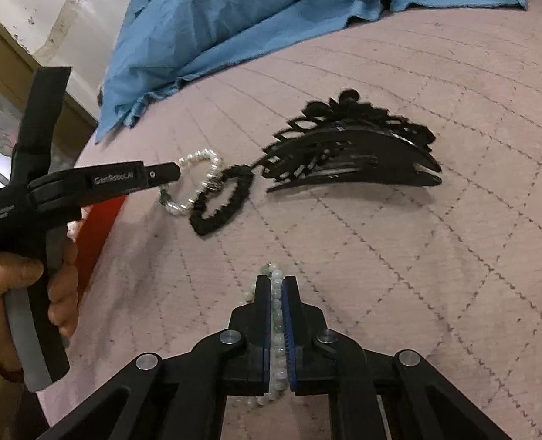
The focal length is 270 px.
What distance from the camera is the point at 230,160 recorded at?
22.5 centimetres

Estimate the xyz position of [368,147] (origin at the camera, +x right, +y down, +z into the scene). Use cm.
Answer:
(4.6, -3.4, 11.8)

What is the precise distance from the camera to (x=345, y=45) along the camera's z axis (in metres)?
0.24

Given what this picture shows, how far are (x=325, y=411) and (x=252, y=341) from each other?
0.05 metres

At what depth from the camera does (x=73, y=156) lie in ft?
3.32

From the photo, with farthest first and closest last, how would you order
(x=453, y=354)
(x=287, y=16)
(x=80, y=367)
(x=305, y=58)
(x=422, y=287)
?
(x=287, y=16)
(x=305, y=58)
(x=80, y=367)
(x=422, y=287)
(x=453, y=354)

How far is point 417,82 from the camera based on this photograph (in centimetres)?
16.1

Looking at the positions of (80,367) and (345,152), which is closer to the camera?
(345,152)

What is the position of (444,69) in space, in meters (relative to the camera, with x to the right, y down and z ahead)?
(0.136, -0.117, 0.153)

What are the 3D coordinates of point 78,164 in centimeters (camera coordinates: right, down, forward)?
(-63.8, -17.8, 70.5)

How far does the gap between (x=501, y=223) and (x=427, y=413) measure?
0.304ft

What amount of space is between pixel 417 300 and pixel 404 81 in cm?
16.4

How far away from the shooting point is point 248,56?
363mm

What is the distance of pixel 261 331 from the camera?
0.277 ft

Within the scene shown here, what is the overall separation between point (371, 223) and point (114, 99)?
2.333 ft

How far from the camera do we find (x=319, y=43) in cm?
27.9

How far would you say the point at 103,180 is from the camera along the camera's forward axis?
132mm

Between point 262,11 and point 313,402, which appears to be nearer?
point 313,402

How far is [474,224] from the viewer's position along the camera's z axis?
0.10 m

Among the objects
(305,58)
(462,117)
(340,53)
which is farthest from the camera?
(305,58)

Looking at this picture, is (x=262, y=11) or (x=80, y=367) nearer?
(x=80, y=367)

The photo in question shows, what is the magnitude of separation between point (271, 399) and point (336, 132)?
12.9cm
